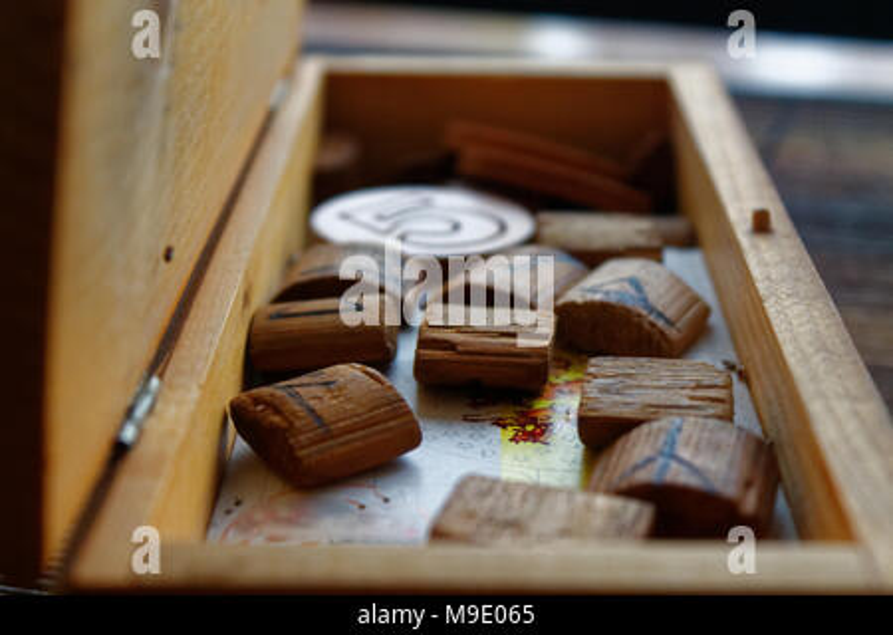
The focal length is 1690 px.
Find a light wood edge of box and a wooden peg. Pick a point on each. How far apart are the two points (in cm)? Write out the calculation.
Light wood edge of box: at (505, 572), depth ≈ 17.3 cm
Wooden peg: at (534, 514), depth ≈ 19.3 cm
Difference in the image plane ≈ 0.5 cm
Depth difference = 19.3 - 17.3 = 2.0 cm
Straight-line distance = √(difference in the image plane² + depth difference²) = √(0.5² + 2.0²) = 2.1 cm
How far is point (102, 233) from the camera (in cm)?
18.5
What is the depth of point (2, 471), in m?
0.18
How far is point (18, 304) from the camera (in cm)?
17.3
